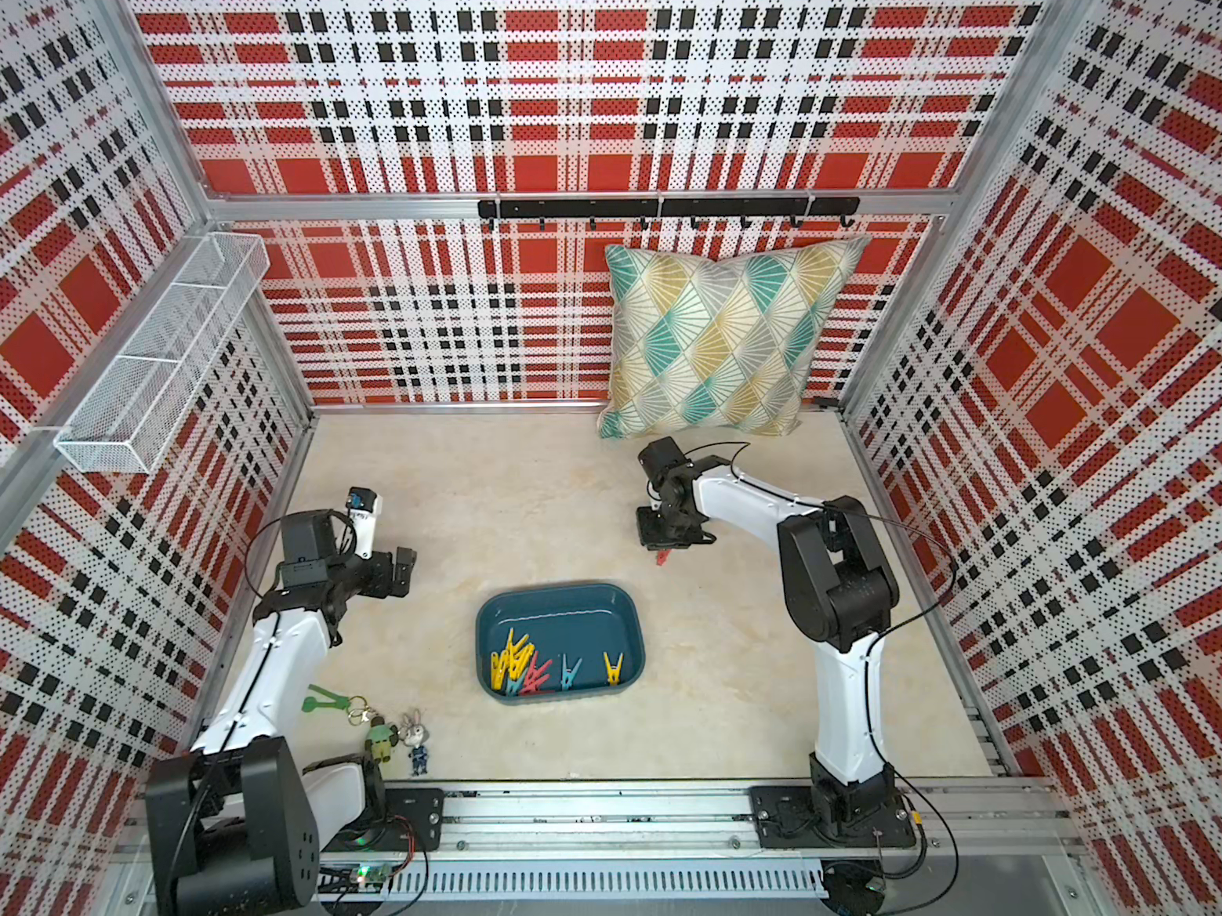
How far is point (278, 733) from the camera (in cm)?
45.0
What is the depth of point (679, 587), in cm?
95.8
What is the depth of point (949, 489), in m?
0.975
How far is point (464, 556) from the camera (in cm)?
100.1
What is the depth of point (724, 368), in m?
0.993
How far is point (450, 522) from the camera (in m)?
1.058
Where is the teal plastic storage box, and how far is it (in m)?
(603, 617), 0.933 m
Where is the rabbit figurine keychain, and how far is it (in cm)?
(415, 735), 79.8 cm
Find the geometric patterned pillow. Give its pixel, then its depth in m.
(725, 343), 0.956 m
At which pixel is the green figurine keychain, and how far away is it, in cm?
(384, 736), 80.7 cm
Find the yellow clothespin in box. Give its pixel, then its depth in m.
(513, 660), 0.867 m
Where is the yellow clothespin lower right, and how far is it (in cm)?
(613, 671), 86.6 cm
